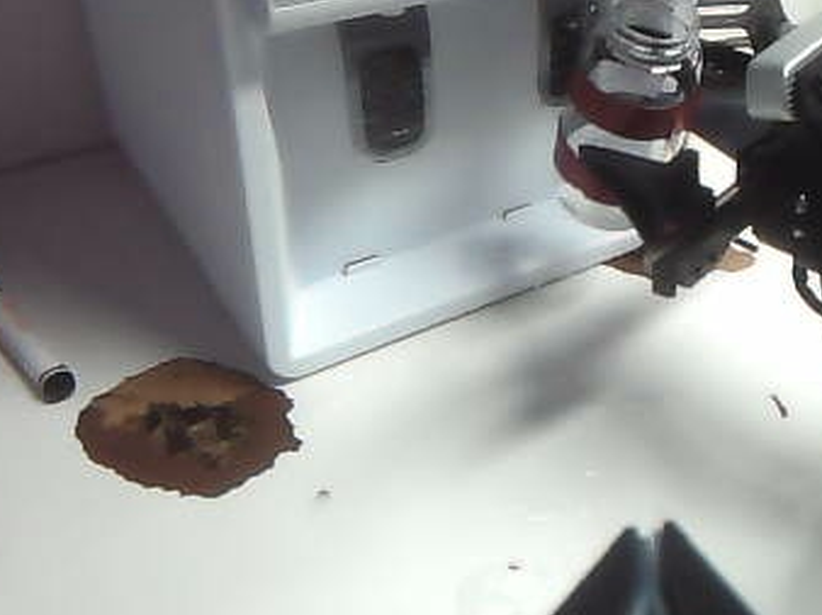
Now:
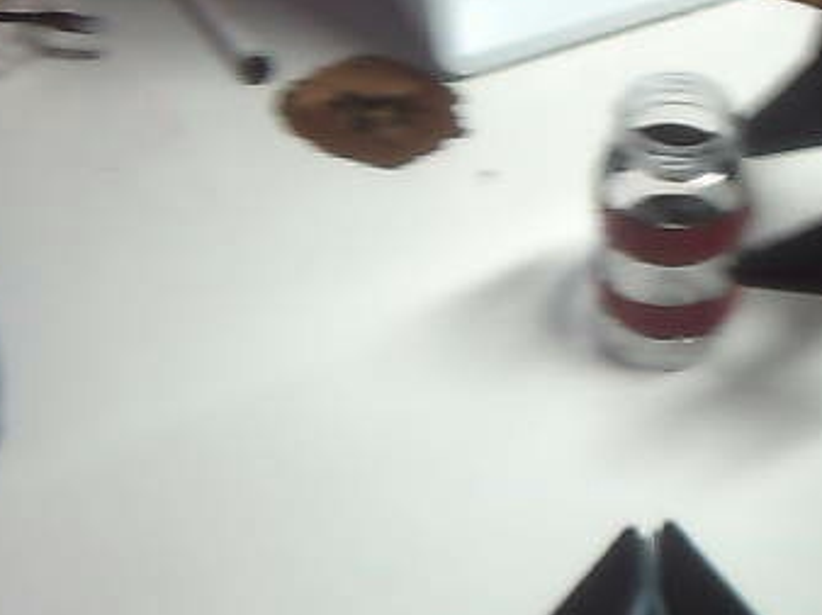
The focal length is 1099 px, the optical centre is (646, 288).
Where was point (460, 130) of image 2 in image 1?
[294, 441]
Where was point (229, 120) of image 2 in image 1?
[25, 451]
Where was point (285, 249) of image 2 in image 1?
[97, 608]
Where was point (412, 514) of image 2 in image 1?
out of view
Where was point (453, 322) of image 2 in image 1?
out of view
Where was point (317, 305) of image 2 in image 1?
out of view
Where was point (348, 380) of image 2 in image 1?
out of view
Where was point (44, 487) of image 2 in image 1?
out of view
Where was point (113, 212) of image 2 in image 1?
out of view
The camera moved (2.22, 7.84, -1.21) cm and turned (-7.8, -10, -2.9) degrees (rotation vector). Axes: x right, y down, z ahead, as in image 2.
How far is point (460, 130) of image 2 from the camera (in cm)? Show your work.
Match in image 1: (294, 441)
Lens distortion: small
With the camera's turn undone = (294, 441) rotated by (7.8, 10, 2.9) degrees = (495, 275)
Disparity in y = 275 − 130 = 145 px
Pixels from centre = 275 − 288 = -13 px
Depth = (focal length × move down − pixels from centre × move ahead) / disparity = (1099 × 7.84 − (-13) × (-1.21)) / 145 = (8616.16 − 15.73) / 145 = 8600.43 / 145 = 59.3 cm
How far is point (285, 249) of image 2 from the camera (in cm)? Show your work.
Match in image 1: (97, 608)
Lens distortion: small
With the camera's turn undone = (97, 608) rotated by (7.8, 10, 2.9) degrees = (321, 414)
Disparity in y = 414 − 249 = 165 px
Pixels from centre = 414 − 288 = 126 px
Depth = (focal length × move down − pixels from centre × move ahead) / disparity = (1099 × 7.84 − 126 × (-1.21)) / 165 = (8616.16 − (-152.46)) / 165 = 8768.62 / 165 = 53.1 cm
